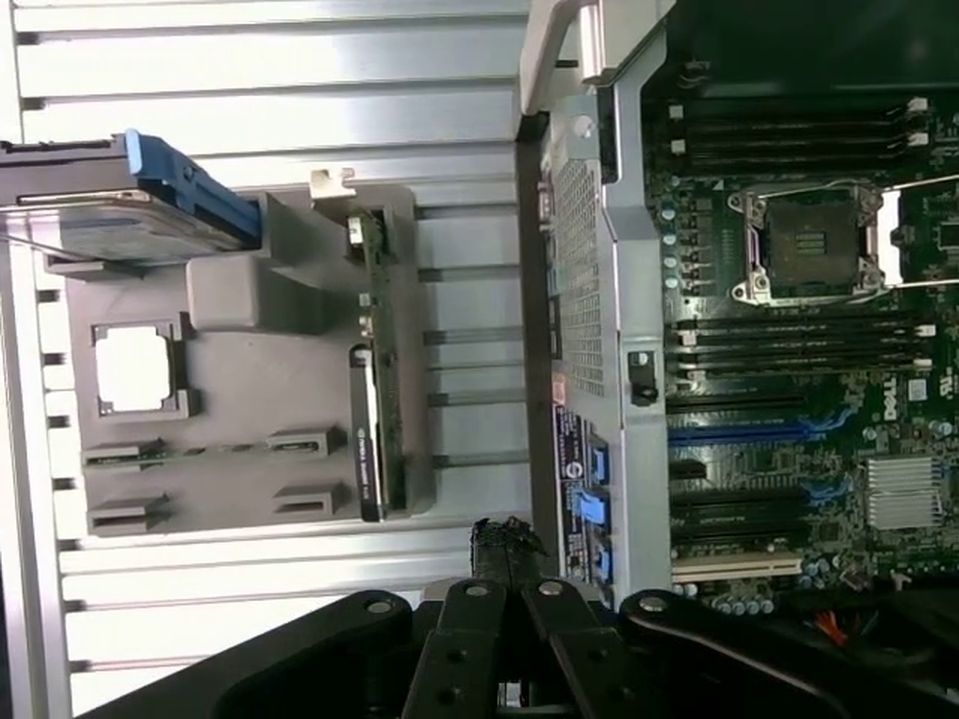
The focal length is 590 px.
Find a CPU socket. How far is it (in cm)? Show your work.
Position in the image: (811, 238)
Opposite edges: (745, 248), (875, 243)
Size in the image = √((875 − 745)² + (248 − 243)²) = 130 px
True size ≈ 8.1 cm
Distance = focal length × true size ÷ size in the image = 590 × 8.1 ÷ 130 = 36.8 cm
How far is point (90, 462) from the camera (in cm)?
34.3
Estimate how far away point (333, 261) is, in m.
0.369
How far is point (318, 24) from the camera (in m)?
0.369
